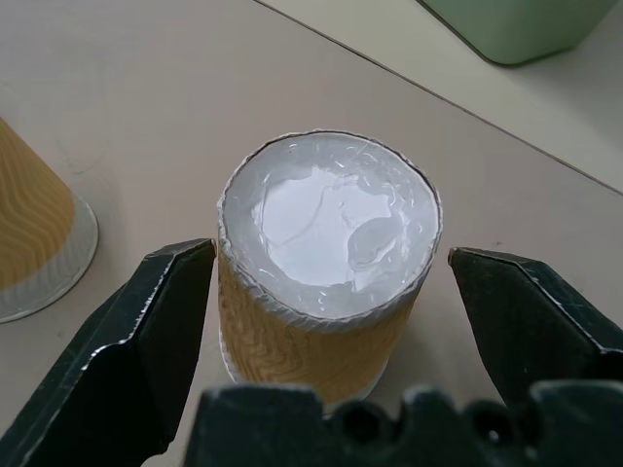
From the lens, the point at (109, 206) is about 18.1 cm away.
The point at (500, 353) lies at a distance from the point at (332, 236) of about 4.5 cm.
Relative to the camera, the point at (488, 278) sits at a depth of 8.9 cm.
